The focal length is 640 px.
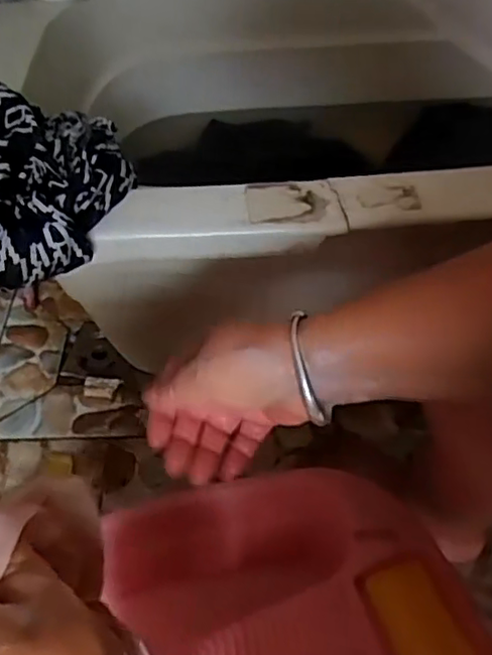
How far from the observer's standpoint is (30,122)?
0.48m

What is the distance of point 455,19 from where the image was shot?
1024mm

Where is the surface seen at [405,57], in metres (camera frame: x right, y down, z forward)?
(0.272, -0.459, 1.055)

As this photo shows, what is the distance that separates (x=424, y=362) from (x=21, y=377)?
2.357 feet

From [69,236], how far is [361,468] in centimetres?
46.1

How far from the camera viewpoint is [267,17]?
992mm

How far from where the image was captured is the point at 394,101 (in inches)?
43.16

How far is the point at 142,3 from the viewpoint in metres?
0.94

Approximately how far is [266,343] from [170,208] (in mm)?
214

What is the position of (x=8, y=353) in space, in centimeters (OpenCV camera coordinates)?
(-35.9, 3.8, 94.9)

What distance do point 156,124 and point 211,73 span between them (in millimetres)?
131

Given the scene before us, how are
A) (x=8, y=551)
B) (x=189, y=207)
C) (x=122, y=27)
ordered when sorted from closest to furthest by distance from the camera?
(x=8, y=551) → (x=189, y=207) → (x=122, y=27)

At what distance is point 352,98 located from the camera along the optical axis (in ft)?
3.62

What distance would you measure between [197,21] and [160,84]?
11.7 centimetres

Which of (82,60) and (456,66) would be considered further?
(456,66)

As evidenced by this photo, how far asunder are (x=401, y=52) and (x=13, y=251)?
0.83 m

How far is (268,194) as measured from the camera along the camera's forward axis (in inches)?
21.33

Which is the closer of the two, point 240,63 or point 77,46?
point 77,46

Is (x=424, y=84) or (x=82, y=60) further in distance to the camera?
(x=424, y=84)

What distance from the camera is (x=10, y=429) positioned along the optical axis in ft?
2.80

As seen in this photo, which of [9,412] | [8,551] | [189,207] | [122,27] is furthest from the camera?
[122,27]

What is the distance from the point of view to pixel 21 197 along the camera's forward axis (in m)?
0.47

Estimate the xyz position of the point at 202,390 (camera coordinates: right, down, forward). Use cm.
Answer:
(-2.6, 3.5, 37.1)
